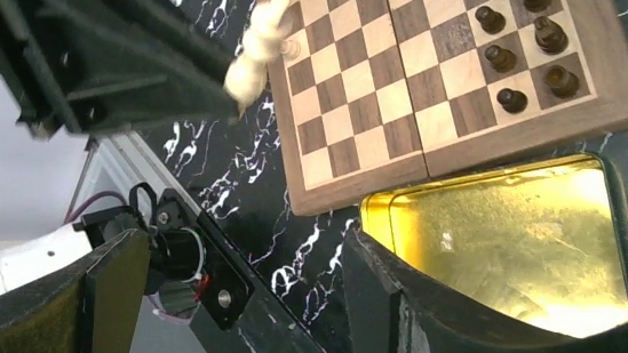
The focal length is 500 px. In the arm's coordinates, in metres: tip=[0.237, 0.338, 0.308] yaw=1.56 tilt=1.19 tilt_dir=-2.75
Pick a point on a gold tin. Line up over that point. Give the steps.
Gold tin: pixel (514, 232)
Going straight down, the gripper lands at: (530, 246)
Offset right in the picture ≈ -0.010 m
Offset up in the picture ≈ 0.010 m
Picture right, in the arm's axes = (cos(yaw), sin(yaw)) = (cos(1.56), sin(1.56)) = (0.011, 1.000)
Picture up, in the arm's axes = (-sin(yaw), cos(yaw)) = (-1.000, 0.011)
Move = offset right · picture right + offset up · picture up = -0.010 · (0.011, 1.000) + 0.010 · (-1.000, 0.011) = (-0.010, -0.010) m
New position = tip + move = (0.237, 0.338) + (-0.010, -0.010) = (0.227, 0.328) m
Length of the move = √((-0.010)² + (-0.010)²) = 0.014 m
Lined up already (within 0.02 m)? 0.014 < 0.02, so yes
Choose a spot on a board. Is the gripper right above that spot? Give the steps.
Board: pixel (392, 119)
Going straight down, the gripper lands at: (530, 246)
Offset right in the picture ≈ -0.089 m
Offset up in the picture ≈ 0.106 m
Picture right, in the arm's axes = (cos(yaw), sin(yaw)) = (cos(1.56), sin(1.56)) = (0.011, 1.000)
Picture up, in the arm's axes = (-sin(yaw), cos(yaw)) = (-1.000, 0.011)
Move = offset right · picture right + offset up · picture up = -0.089 · (0.011, 1.000) + 0.106 · (-1.000, 0.011) = (-0.107, -0.088) m
New position = tip + move = (0.237, 0.338) + (-0.107, -0.088) = (0.130, 0.250) m
Length of the move = √((-0.107)² + (-0.088)²) = 0.139 m
Lined up (within 0.02 m)? 0.139 ≥ 0.02, so no
